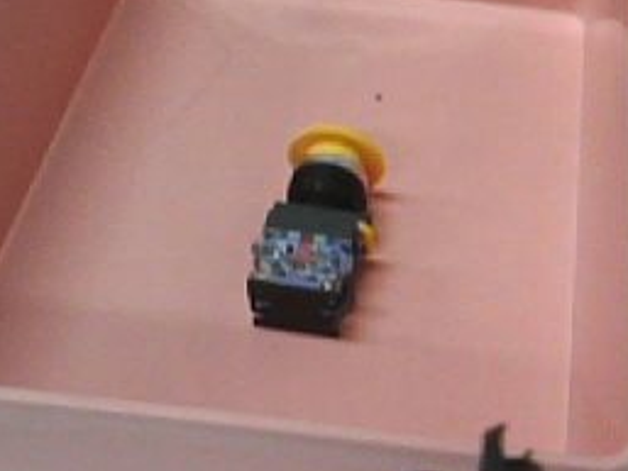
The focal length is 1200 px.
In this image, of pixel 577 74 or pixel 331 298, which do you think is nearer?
pixel 331 298

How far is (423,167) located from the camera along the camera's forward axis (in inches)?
19.84

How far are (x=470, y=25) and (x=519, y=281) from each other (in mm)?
152

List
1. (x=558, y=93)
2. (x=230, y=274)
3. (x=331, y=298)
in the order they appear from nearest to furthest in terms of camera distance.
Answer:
(x=331, y=298) → (x=230, y=274) → (x=558, y=93)

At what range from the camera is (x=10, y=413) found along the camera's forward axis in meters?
0.322

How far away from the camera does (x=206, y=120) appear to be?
0.522 meters

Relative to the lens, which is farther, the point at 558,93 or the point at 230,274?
the point at 558,93

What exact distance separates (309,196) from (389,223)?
4.5 cm

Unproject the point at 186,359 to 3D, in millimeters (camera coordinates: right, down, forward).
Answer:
(-45, 45, 443)

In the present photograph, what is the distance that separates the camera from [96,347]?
1.466 feet

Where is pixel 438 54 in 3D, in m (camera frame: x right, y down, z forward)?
(0.057, -0.083, 0.548)

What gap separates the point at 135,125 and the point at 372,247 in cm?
12.4

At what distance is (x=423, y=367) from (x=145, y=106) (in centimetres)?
17.6

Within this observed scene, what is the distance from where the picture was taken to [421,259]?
1.550ft

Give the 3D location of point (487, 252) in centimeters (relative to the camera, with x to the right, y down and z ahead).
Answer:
(6.9, 0.7, 47.4)

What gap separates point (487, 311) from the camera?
456 millimetres

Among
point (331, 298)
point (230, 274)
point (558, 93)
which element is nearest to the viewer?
point (331, 298)

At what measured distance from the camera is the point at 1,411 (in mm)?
321

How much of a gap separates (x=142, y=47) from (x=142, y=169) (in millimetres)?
75

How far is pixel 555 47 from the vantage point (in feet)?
1.810

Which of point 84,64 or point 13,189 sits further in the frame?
point 84,64

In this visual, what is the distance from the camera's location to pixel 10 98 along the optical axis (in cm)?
47.3

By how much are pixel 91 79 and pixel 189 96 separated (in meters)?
0.043
